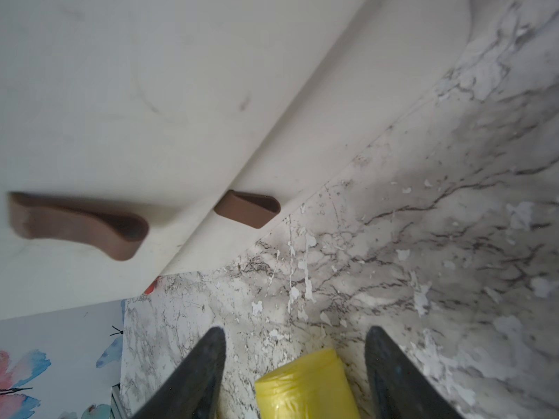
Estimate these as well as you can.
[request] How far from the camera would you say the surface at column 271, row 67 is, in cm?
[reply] Maybe 6.6 centimetres.
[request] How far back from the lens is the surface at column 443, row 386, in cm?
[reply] About 10.5 centimetres from the camera.
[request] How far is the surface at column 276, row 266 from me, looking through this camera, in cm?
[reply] The surface at column 276, row 266 sits about 19.0 centimetres away.
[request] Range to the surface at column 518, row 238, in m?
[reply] The camera is 0.090 metres from the surface at column 518, row 238.
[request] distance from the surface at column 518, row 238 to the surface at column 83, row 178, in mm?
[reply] approx 159 millimetres
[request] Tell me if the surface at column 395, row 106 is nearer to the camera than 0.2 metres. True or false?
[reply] true
